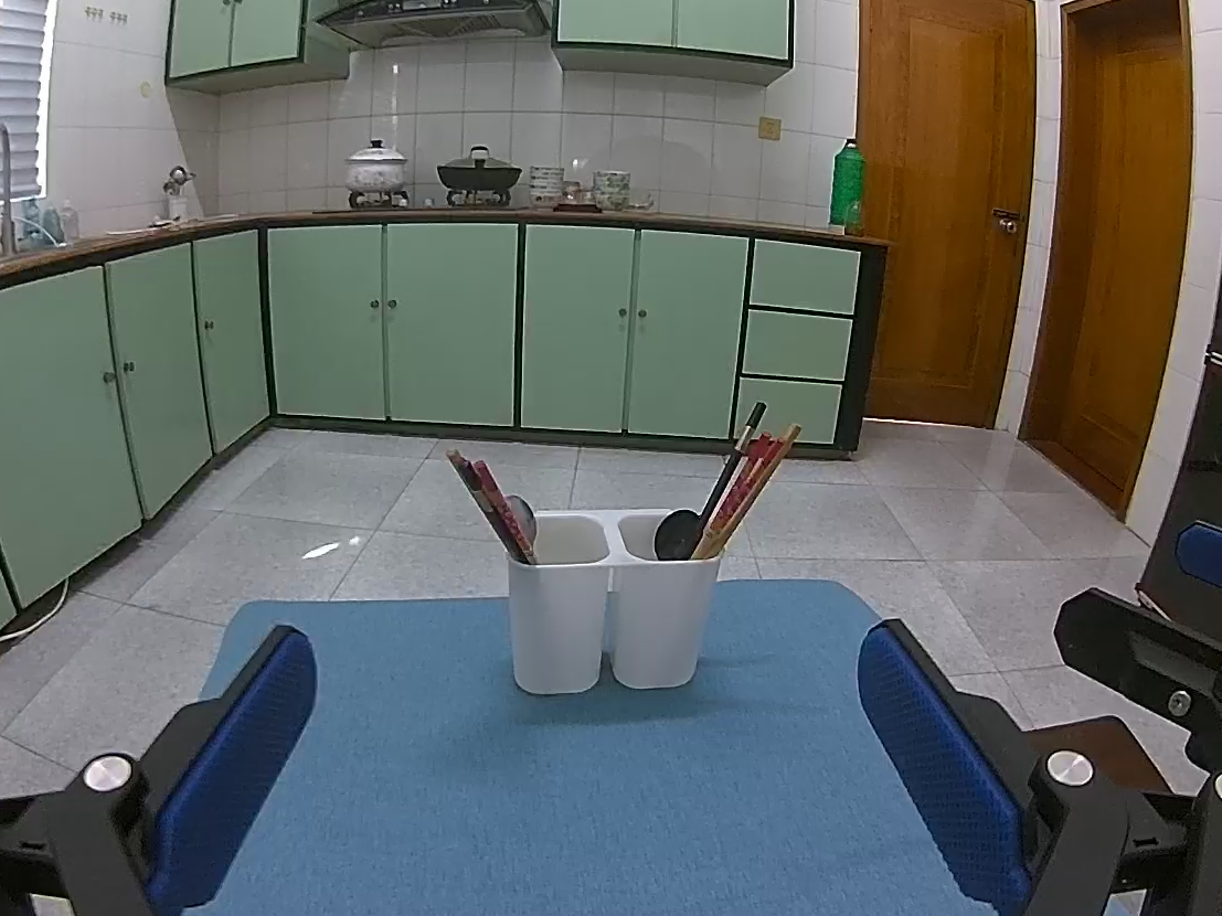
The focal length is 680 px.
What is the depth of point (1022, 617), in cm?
140.1
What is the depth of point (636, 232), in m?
2.089
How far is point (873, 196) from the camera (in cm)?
248.6
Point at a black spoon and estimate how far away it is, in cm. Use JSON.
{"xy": [675, 541], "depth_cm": 50.6}
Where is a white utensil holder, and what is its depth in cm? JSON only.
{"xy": [595, 596], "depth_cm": 45.9}
